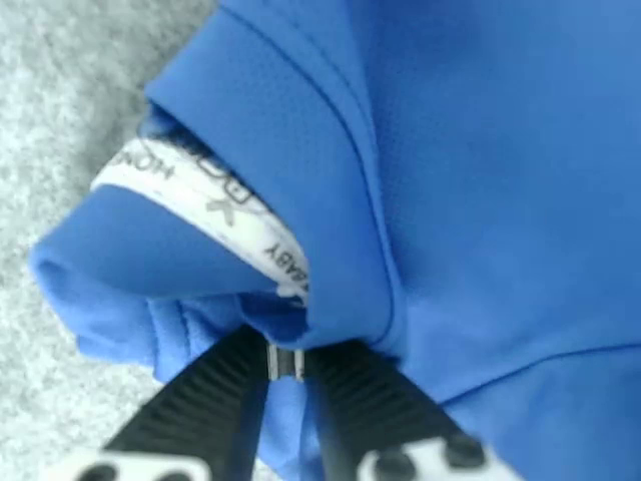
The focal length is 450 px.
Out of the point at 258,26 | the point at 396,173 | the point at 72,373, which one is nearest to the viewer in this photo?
the point at 258,26

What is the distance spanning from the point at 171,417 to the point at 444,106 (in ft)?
0.271

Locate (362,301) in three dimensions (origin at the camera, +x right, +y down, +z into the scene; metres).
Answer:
(0.010, 0.013, 0.103)

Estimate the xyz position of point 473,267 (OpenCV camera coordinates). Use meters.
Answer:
(0.038, 0.006, 0.112)

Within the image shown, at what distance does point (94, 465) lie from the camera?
0.233 ft

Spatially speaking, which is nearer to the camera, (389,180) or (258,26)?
(258,26)

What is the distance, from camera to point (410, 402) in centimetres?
9.1

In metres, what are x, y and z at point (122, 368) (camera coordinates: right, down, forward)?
(-0.054, 0.035, 0.125)

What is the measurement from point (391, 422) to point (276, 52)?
72 millimetres

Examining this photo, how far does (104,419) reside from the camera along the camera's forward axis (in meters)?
0.132

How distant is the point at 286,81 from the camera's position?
83 millimetres

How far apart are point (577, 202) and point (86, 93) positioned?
113mm

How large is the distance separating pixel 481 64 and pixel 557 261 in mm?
54

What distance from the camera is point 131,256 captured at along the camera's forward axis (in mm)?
84

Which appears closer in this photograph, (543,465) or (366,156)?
(366,156)

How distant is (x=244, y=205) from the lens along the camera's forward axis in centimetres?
8.8

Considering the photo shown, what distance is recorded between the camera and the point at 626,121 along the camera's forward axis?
0.320ft

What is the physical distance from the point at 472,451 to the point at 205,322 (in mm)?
68

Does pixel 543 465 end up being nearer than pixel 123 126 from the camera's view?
No

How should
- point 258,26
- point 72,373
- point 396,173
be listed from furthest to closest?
point 72,373 → point 396,173 → point 258,26

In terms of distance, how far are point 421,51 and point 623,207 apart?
63mm

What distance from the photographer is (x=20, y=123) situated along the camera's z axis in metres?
0.098

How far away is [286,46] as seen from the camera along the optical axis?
0.081m
